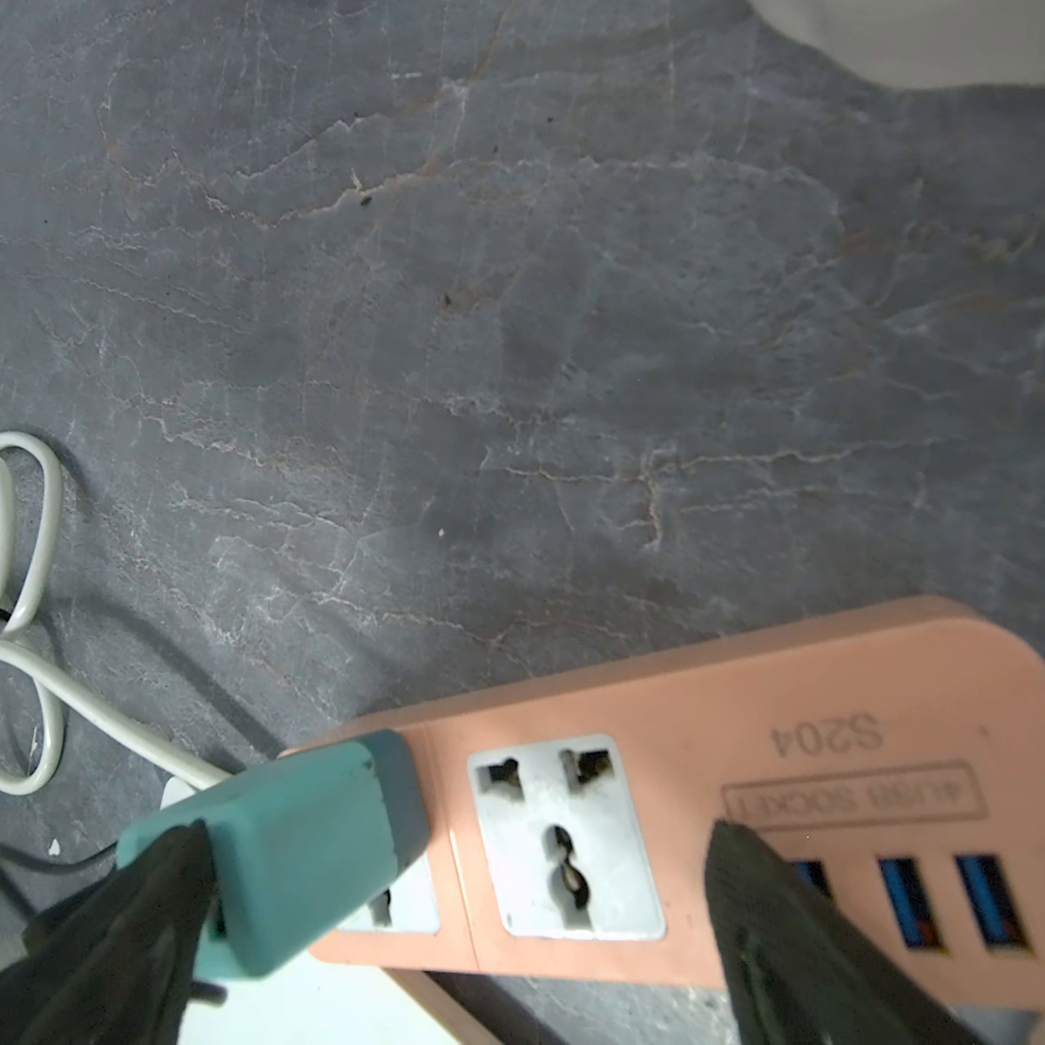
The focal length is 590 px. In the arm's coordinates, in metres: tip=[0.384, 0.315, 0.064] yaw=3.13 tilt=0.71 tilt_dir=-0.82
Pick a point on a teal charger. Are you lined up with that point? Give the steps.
Teal charger: pixel (312, 852)
Where the gripper would land if lowered vertically: (530, 797)
Gap right in the picture ≈ -0.028 m
Gap up in the picture ≈ -0.004 m
Picture right, in the arm's axes = (cos(yaw), sin(yaw)) = (cos(3.13), sin(3.13)) = (-1.000, 0.012)
Picture up, in the arm's axes = (-sin(yaw), cos(yaw)) = (-0.012, -1.000)
Move = gap right × picture right + gap up × picture up = -0.028 × (-1.000, 0.012) + (-0.004) × (-0.012, -1.000) = (0.028, 0.004) m
New position = tip + move = (0.384, 0.315) + (0.028, 0.004) = (0.412, 0.319) m
Length of the move = √(0.028² + 0.004²) = 0.028 m
Lined up (within 0.02 m)? 0.028 ≥ 0.02, so no
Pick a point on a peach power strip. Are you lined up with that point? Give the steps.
Peach power strip: pixel (637, 713)
Where the gripper would land if lowered vertically: (530, 797)
Gap right in the picture ≈ 0.022 m
Gap up in the picture ≈ 0.018 m
Picture right, in the arm's axes = (cos(yaw), sin(yaw)) = (cos(3.13), sin(3.13)) = (-1.000, 0.012)
Picture up, in the arm's axes = (-sin(yaw), cos(yaw)) = (-0.012, -1.000)
Move = gap right × picture right + gap up × picture up = 0.022 × (-1.000, 0.012) + 0.018 × (-0.012, -1.000) = (-0.022, -0.018) m
New position = tip + move = (0.384, 0.315) + (-0.022, -0.018) = (0.362, 0.297) m
Length of the move = √((-0.022)² + (-0.018)²) = 0.028 m
Lined up (within 0.02 m)? 0.028 ≥ 0.02, so no
